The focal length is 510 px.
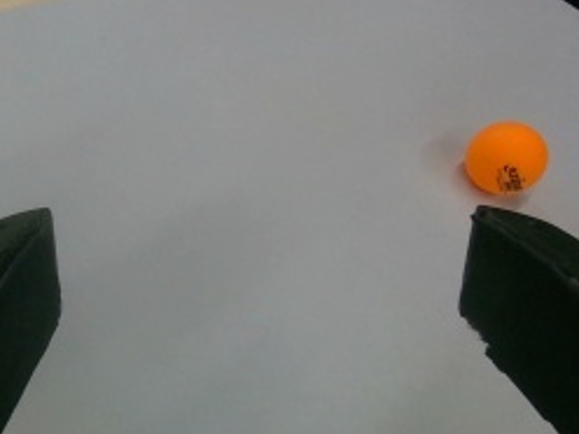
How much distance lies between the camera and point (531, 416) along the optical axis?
0.773 feet

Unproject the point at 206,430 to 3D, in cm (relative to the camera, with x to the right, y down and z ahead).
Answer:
(-3.1, 7.9, 18.7)

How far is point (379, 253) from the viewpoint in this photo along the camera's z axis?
26.1 centimetres

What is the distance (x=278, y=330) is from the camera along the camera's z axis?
0.721ft

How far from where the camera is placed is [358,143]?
0.303 metres

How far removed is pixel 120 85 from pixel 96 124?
34mm

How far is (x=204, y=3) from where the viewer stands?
0.339 m

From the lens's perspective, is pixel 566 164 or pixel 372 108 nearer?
pixel 372 108

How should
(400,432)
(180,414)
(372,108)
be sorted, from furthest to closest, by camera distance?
(372,108) → (400,432) → (180,414)

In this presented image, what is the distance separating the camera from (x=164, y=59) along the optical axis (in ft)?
0.972

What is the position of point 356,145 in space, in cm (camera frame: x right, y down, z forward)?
(3.7, -4.1, 30.1)

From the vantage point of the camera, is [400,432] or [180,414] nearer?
[180,414]

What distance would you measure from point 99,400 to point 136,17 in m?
0.237

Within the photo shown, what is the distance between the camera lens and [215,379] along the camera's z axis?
199 mm

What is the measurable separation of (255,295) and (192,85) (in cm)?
13.5

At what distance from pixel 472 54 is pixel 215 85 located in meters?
0.207

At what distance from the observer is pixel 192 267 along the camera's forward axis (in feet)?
0.734

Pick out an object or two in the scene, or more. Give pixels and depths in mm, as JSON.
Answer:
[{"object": "ball", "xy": [505, 159], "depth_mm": 283}]
